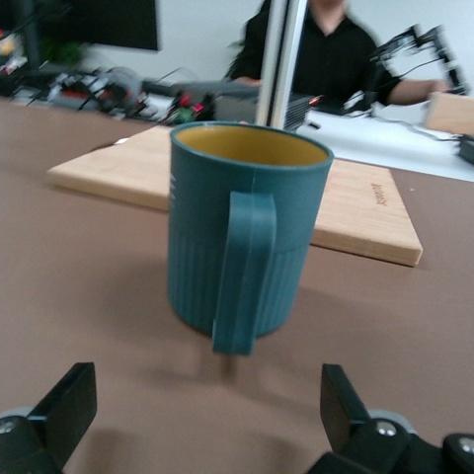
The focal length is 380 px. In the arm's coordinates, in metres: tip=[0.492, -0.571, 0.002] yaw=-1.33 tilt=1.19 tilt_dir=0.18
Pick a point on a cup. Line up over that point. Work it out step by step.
Cup: at (244, 222)
Going straight down, the gripper lands at: (206, 398)
Gap right in the image ≈ 0.007 m
Gap up in the image ≈ 0.016 m
Image right, in the arm's axes = (cos(yaw), sin(yaw)) = (cos(-1.33), sin(-1.33)) = (0.238, -0.971)
Image up, in the arm's axes = (-sin(yaw), cos(yaw)) = (0.971, 0.238)
Move = gap right × image right + gap up × image up = 0.007 × (0.238, -0.971) + 0.016 × (0.971, 0.238) = (0.017, -0.003) m
Goal = tip + move = (0.492, -0.571) + (0.017, -0.003) = (0.509, -0.574) m
Distance to move = √(0.017² + (-0.003)²) = 0.017 m
Lined up before the move (within 0.02 m)? 0.017 < 0.02, so yes
